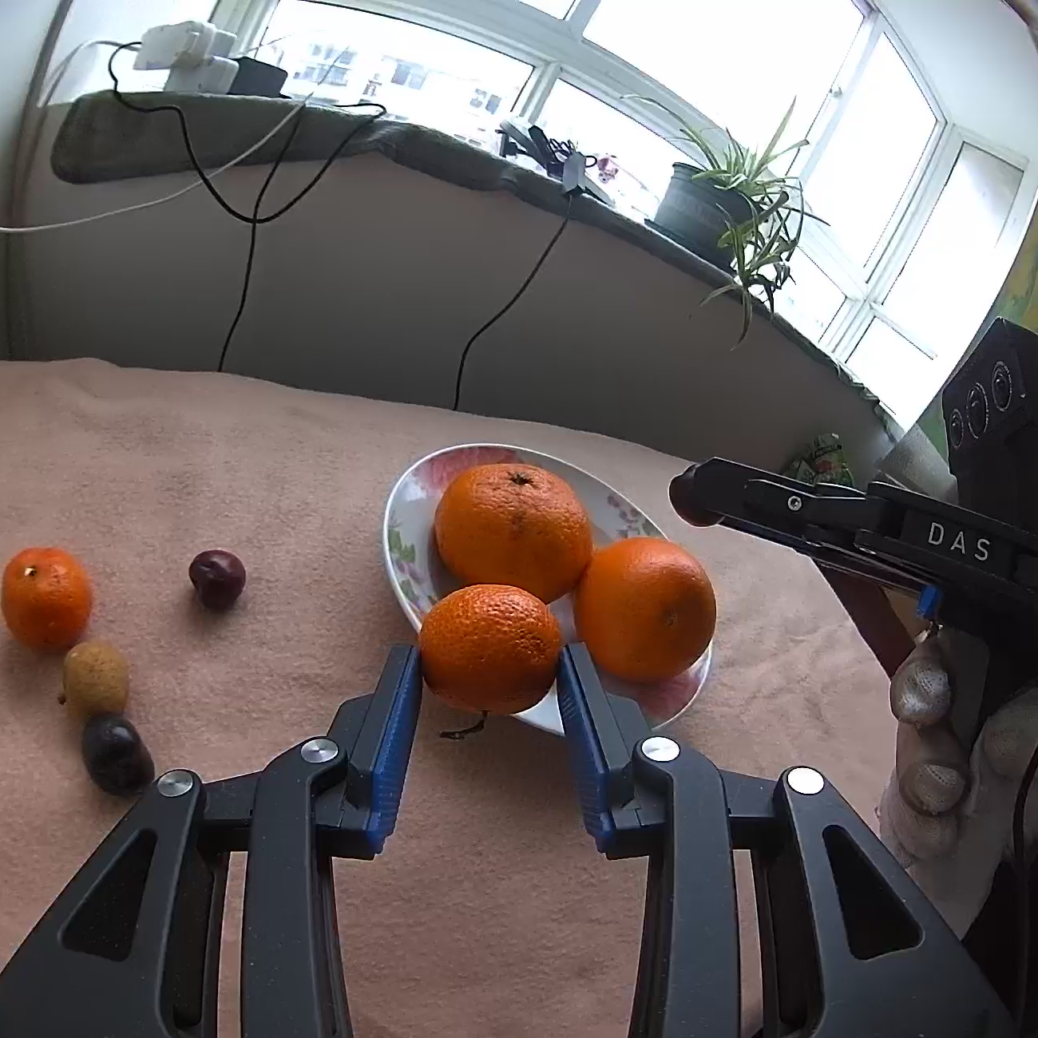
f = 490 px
width of the mandarin	34 mm
camera depth of the spider plant	411 mm
distance from camera to the pink cloth	223 mm
